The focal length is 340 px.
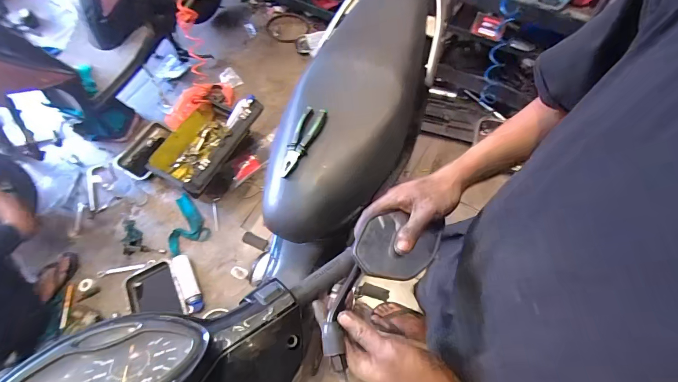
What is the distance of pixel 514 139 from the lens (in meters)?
0.412

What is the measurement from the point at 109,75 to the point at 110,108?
0.287 metres

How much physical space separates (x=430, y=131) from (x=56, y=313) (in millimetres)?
1941

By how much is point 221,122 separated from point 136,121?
1.977ft

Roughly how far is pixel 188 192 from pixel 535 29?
1.693 meters

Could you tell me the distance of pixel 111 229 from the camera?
5.674 ft

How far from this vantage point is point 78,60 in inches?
74.95

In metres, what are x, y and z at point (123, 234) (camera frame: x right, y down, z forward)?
(-1.075, 0.216, 1.676)

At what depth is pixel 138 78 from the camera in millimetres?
1985

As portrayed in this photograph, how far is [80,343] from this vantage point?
37.4 centimetres

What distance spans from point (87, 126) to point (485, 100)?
212.0cm

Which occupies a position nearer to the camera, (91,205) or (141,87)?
(91,205)

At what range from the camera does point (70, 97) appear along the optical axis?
168.2 centimetres

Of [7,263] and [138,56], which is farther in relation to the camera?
[138,56]

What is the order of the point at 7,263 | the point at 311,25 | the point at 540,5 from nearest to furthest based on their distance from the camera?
the point at 540,5, the point at 7,263, the point at 311,25

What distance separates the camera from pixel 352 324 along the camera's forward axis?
1.126 ft

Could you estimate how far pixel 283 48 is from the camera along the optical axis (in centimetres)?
224.9

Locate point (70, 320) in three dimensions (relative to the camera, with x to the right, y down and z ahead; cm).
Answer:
(-113.8, 54.6, 142.0)

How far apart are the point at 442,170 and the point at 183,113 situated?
2063 millimetres

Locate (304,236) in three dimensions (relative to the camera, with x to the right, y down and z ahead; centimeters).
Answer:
(-7.6, 9.9, 73.9)

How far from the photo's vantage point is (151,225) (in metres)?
1.702

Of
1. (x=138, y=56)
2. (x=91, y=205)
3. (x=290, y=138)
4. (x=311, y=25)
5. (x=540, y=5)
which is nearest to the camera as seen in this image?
(x=290, y=138)

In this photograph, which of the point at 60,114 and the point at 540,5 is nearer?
the point at 540,5
